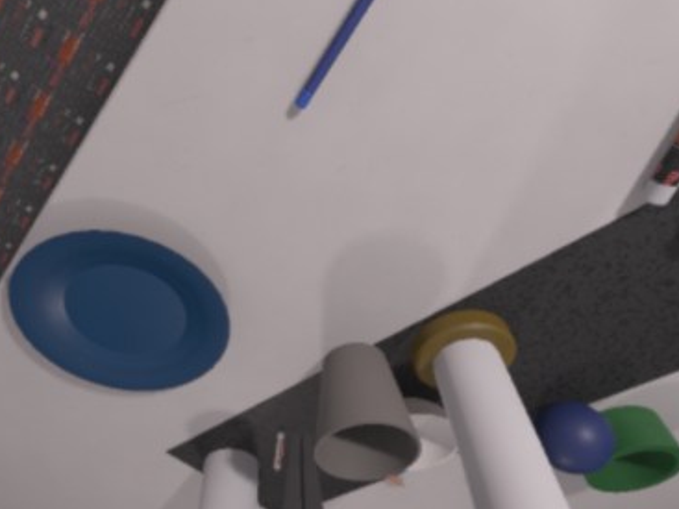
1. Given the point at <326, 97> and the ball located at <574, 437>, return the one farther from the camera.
The ball located at <574, 437> is further away.
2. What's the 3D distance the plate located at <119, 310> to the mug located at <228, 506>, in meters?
It's about 0.250 m.
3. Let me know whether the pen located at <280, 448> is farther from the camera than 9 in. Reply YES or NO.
YES.
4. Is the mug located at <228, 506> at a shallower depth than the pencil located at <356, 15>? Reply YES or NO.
NO.
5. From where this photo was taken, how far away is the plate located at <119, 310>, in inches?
That's 15.7 in.
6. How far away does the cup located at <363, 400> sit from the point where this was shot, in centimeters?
The camera is 38.3 cm from the cup located at <363, 400>.
